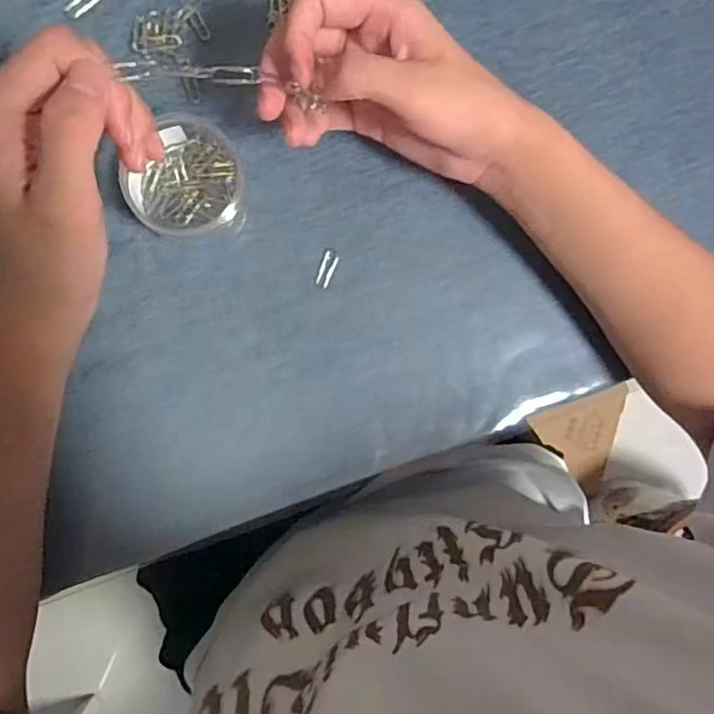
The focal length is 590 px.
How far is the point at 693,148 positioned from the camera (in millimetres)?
421

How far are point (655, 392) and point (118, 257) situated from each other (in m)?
0.360

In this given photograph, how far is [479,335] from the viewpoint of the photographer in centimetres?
41.0

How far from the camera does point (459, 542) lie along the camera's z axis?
385mm

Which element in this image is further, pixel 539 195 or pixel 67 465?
pixel 67 465

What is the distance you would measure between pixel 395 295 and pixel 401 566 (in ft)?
0.609

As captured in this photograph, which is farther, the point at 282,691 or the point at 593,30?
the point at 593,30

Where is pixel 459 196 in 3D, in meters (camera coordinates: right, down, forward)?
(0.069, -0.108, 0.400)

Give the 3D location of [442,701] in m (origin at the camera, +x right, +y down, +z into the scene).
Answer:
(0.040, 0.159, 0.275)

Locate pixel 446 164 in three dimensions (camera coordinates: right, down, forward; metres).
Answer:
(0.053, -0.114, 0.350)

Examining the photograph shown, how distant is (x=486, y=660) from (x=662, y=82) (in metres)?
0.394

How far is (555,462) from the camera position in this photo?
0.591m

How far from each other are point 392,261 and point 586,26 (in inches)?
8.34

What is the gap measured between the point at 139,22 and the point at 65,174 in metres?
0.201

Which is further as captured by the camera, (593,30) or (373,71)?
(593,30)

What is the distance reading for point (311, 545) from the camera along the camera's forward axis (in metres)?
0.462

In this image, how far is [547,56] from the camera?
40.6 cm

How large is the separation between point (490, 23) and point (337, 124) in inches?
5.56

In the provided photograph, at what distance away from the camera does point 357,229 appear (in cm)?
39.6

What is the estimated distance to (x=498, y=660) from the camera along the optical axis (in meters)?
0.291

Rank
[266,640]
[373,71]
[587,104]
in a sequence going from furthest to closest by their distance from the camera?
[587,104] → [266,640] → [373,71]

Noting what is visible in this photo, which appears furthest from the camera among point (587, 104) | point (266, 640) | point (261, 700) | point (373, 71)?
point (587, 104)

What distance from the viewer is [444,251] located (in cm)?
40.3
